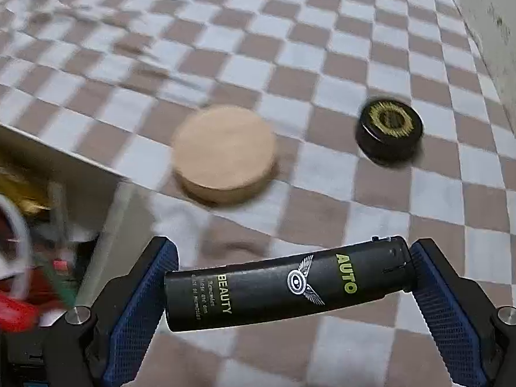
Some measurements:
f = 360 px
**Would a block dropped immediately to the image-right of the black tube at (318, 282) crowd the space between the black tube and the wooden round lid?**
No.

**After turning the picture upside down, would the wooden round lid end up nearer the bottom edge than the black tube?**
Yes.

**If this scene were split into depth-ordered layers for compositing, would the layer for the black tube sit above the layer for the wooden round lid?**
Yes.

**With x increasing rightward in the image, would sorting the list [the black tube, the wooden round lid] by descending x leave it unchanged?**
Yes.

